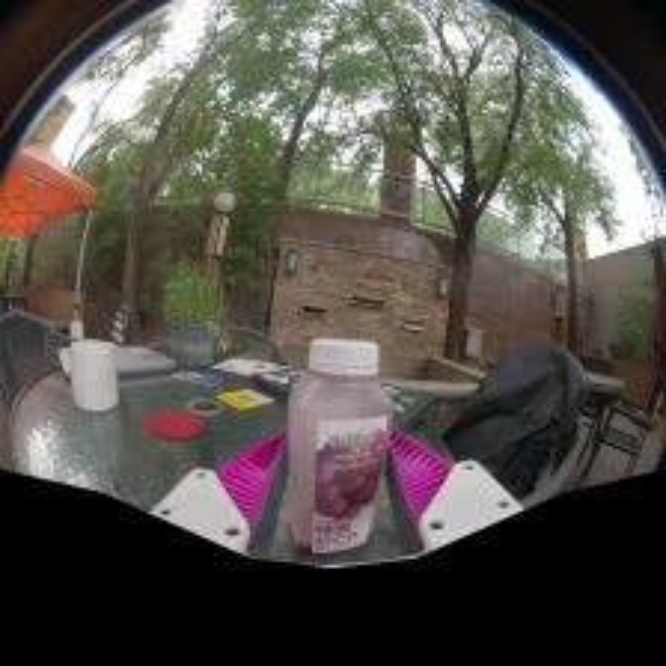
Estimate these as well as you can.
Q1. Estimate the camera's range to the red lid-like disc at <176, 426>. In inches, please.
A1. 11.7in

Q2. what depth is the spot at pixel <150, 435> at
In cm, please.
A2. 25.1cm

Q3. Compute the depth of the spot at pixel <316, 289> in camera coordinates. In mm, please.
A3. 3341mm

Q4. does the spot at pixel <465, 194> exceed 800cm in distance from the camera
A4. no

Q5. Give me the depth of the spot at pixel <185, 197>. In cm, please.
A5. 251.3cm

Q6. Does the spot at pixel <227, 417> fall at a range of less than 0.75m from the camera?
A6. yes

